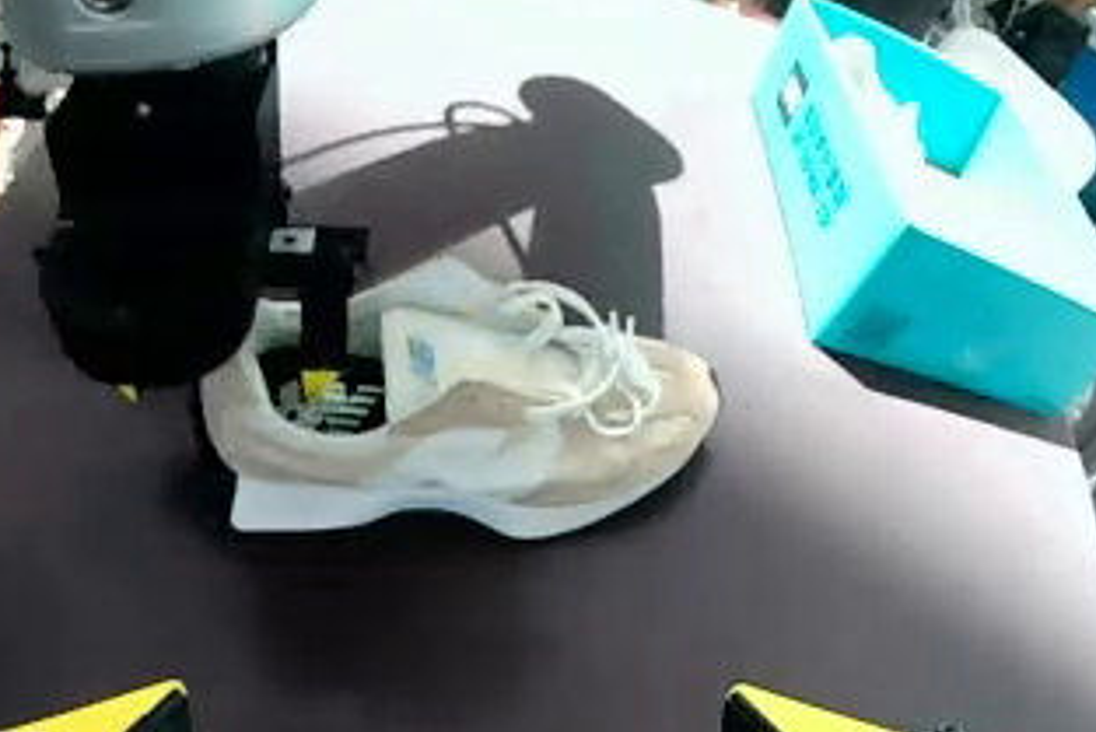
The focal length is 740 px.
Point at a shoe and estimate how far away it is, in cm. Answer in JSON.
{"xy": [498, 408], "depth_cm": 32.6}
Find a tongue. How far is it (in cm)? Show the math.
Location: (428, 348)
Endpoints: (383, 365), (564, 350)
Size in pixels = √((564 − 383)² + (365 − 350)²) = 182 px
Physical size ≈ 9.0 cm
Distance from the camera = focal length × physical size ÷ size in pixels = 740 × 9.0 ÷ 182 = 36.6 cm
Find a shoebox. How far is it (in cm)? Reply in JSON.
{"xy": [950, 260], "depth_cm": 42.0}
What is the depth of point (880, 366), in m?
0.525
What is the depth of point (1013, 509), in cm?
47.7
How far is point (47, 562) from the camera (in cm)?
35.2
